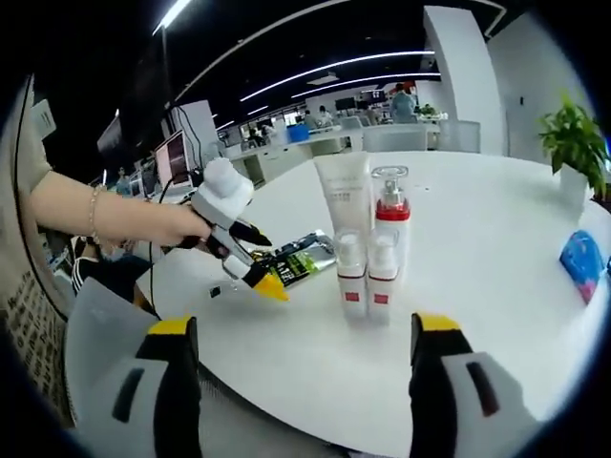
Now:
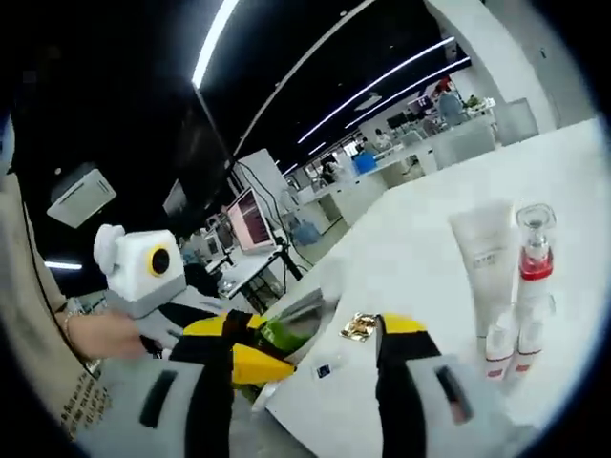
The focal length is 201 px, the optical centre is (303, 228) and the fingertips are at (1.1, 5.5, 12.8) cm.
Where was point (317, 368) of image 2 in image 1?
[210, 289]
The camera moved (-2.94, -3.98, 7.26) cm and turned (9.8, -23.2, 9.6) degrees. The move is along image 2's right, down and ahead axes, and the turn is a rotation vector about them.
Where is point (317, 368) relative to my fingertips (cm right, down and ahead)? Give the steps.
Match in image 1: (210, 289)
Lens distortion: too large to triangulate
Estimated depth ≈ 28.5 cm
Right of the camera ≈ 2.4 cm
Down from the camera ≈ 24.3 cm
Offset = (right, down, depth) - fingertips = (2.4, 24.3, 28.5) - (1.1, 5.5, 12.8) = (1.3, 18.8, 15.7) cm
If I closed now, would that point be between the fingertips? no
